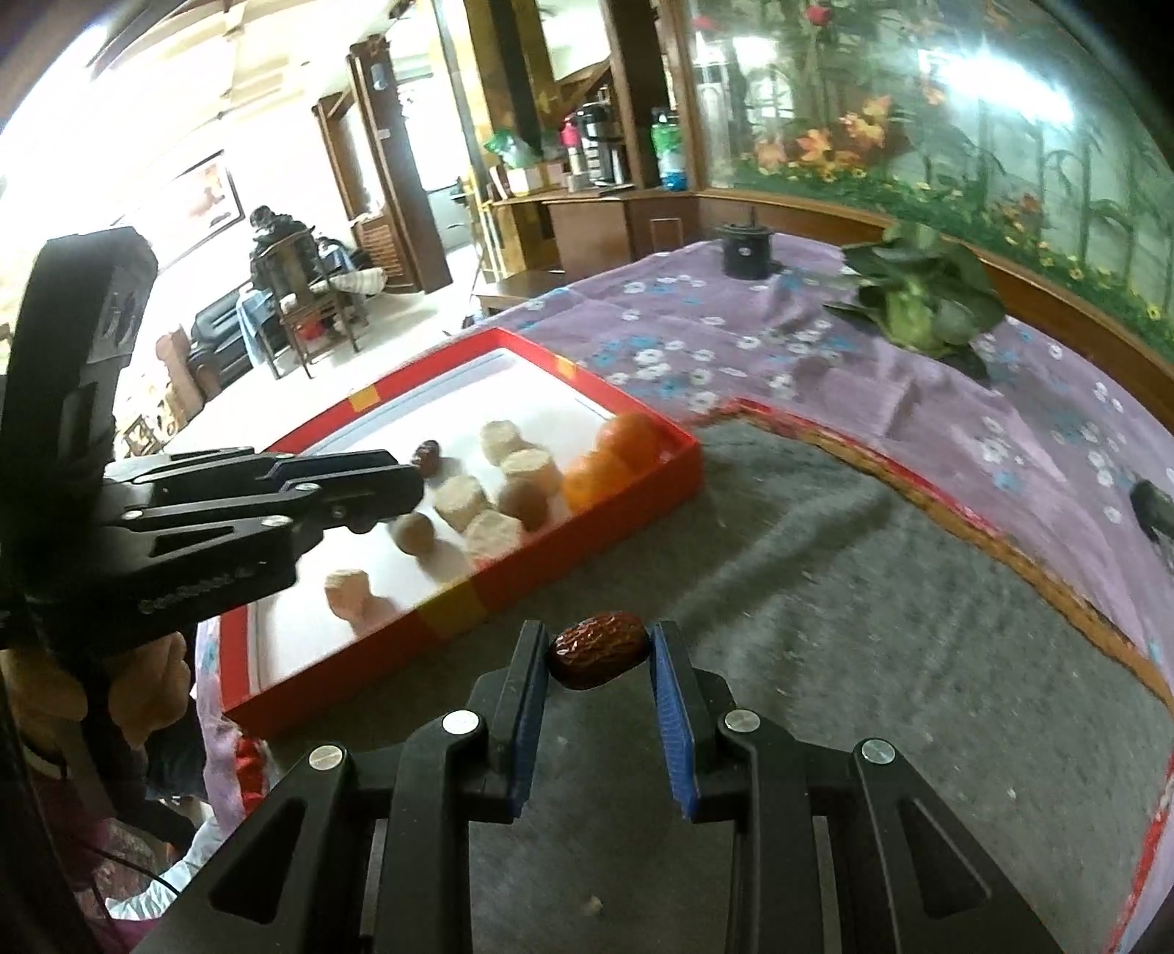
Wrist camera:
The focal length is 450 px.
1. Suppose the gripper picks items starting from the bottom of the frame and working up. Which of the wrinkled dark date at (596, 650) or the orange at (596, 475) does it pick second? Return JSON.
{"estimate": "the orange"}
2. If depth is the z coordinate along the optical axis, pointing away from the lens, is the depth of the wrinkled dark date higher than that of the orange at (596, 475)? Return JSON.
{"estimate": "no"}
